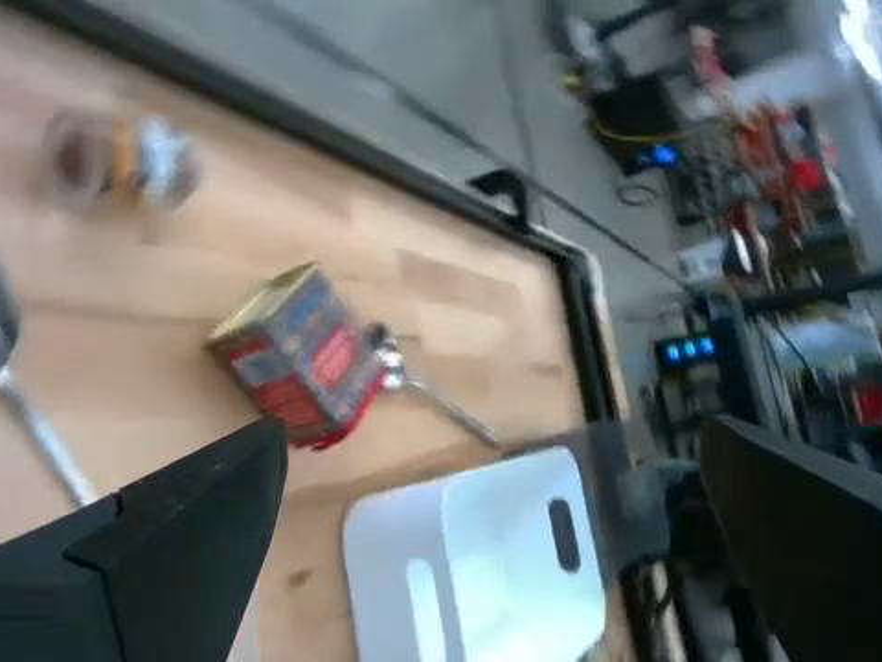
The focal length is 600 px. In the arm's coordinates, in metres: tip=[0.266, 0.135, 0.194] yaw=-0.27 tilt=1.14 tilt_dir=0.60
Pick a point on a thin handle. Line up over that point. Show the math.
Thin handle: at (50, 444)
Going straight down, the gripper lands at: (9, 518)
Error right in the picture ≈ 0.007 m
Error up in the picture ≈ 0.030 m
Picture right, in the arm's axes = (cos(yaw), sin(yaw)) = (cos(-0.27), sin(-0.27)) = (0.964, -0.267)
Picture up, in the arm's axes = (-sin(yaw), cos(yaw)) = (0.267, 0.964)
Move = error right * picture right + error up * picture up = 0.007 * (0.964, -0.267) + 0.030 * (0.267, 0.964) = (0.015, 0.027) m
New position = tip + move = (0.266, 0.135) + (0.015, 0.027) = (0.281, 0.162) m
Distance to move = sqrt(0.015^2 + 0.027^2) = 0.031 m
Lined up before the move (within 0.02 m)? 0.031 >= 0.02, so no
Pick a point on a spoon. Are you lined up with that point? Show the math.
Spoon: at (462, 420)
Going straight down, the gripper lands at: (9, 518)
Error right in the picture ≈ 0.310 m
Error up in the picture ≈ 0.111 m
Picture right, in the arm's axes = (cos(yaw), sin(yaw)) = (cos(-0.27), sin(-0.27)) = (0.964, -0.267)
Picture up, in the arm's axes = (-sin(yaw), cos(yaw)) = (0.267, 0.964)
Move = error right * picture right + error up * picture up = 0.310 * (0.964, -0.267) + 0.111 * (0.267, 0.964) = (0.328, 0.024) m
New position = tip + move = (0.266, 0.135) + (0.328, 0.024) = (0.594, 0.159) m
Distance to move = sqrt(0.328^2 + 0.024^2) = 0.329 m
Lined up (within 0.02 m)? 0.329 >= 0.02, so no
